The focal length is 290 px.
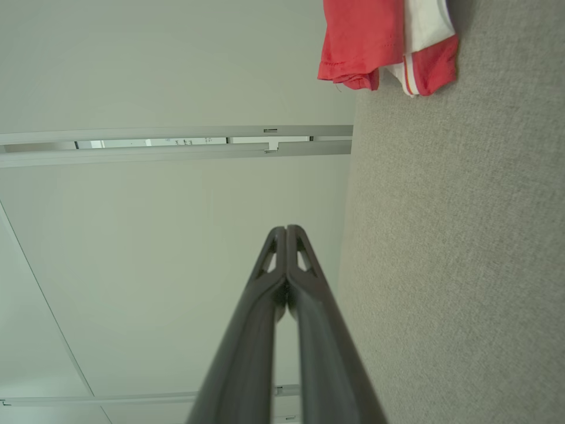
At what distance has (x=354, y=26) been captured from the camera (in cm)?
23.8

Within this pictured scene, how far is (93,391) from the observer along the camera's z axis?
1.047 meters

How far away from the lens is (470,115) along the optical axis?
7.23 inches

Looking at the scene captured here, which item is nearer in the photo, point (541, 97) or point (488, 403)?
point (541, 97)

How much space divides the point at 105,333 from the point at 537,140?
45.08 inches

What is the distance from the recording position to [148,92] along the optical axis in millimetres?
671

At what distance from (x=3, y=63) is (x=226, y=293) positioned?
80.9 centimetres

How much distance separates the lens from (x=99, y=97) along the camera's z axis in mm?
661

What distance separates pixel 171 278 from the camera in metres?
0.873

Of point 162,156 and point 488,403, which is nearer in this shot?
point 488,403

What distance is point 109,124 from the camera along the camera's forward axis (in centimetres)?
68.8

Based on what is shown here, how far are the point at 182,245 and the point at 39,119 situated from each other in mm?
465

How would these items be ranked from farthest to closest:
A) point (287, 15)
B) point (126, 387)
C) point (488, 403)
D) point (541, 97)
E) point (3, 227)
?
point (126, 387), point (3, 227), point (287, 15), point (488, 403), point (541, 97)

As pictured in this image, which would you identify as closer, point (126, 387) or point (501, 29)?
point (501, 29)

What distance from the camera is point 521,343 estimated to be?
0.510 ft

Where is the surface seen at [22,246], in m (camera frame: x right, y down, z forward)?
(-0.728, 0.096, 0.775)

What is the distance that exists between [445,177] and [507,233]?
6.2 centimetres

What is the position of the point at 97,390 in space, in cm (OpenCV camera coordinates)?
(-68.8, 66.5, 104.6)

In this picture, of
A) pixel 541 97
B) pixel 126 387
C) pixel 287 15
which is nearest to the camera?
pixel 541 97

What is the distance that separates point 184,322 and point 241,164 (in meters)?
0.568

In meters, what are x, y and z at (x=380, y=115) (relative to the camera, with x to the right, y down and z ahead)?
(0.107, -0.106, 0.319)

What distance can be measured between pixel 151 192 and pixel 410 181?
67.6cm

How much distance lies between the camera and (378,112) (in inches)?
12.87
